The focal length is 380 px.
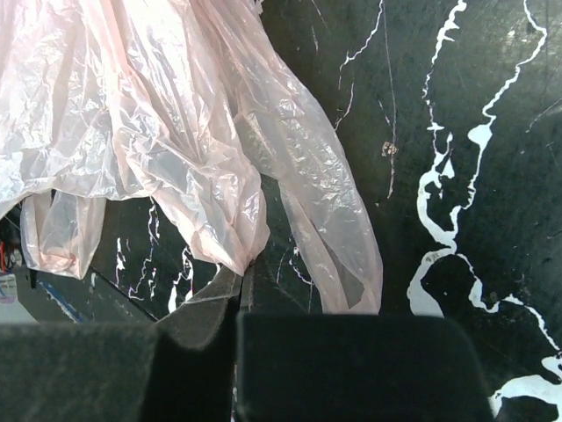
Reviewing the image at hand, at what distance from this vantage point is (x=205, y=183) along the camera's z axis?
0.132 metres

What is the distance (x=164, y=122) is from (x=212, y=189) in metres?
0.029

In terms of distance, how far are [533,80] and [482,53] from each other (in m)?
0.018

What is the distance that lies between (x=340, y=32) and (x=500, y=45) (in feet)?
0.191

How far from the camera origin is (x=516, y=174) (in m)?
0.129

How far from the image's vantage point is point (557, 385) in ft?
0.438

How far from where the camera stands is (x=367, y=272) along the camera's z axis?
0.161m

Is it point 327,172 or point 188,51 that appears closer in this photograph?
point 188,51

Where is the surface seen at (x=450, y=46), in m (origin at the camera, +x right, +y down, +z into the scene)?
(0.058, -0.056, 0.133)

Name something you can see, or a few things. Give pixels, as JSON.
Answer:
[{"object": "film", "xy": [155, 133]}]

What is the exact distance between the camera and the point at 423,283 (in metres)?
0.154

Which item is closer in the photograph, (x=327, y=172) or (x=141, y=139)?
(x=141, y=139)

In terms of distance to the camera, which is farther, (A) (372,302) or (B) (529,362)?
(A) (372,302)

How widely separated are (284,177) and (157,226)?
12.6 centimetres

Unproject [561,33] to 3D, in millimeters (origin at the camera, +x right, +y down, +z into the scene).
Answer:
(83, -52, 115)

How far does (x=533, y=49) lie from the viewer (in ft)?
0.393

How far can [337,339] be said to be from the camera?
0.033 metres

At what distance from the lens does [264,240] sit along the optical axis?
0.140 meters
